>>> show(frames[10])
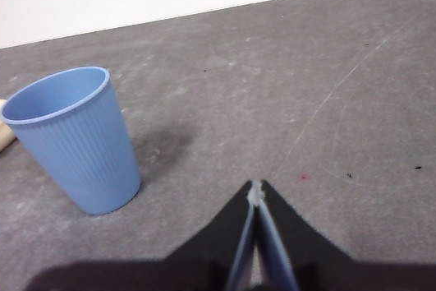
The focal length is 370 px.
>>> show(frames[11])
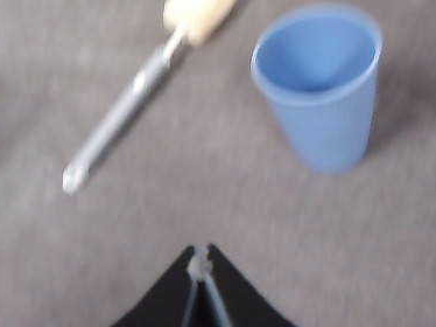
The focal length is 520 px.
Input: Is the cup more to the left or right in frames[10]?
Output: left
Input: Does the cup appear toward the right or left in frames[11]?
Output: right
